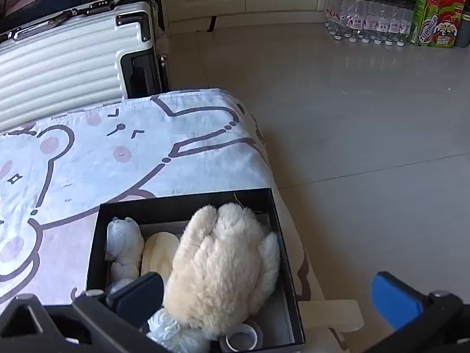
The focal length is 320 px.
> To centre the white ribbed suitcase located at 84,55 in the next shot, should the wrist yaw right or left?
left
> Were the white ribbed suitcase located at 84,55 exchanged with an item placed at the very middle of the picture, in which direction, left or right, would the white ribbed suitcase located at 84,55 be carried?
right
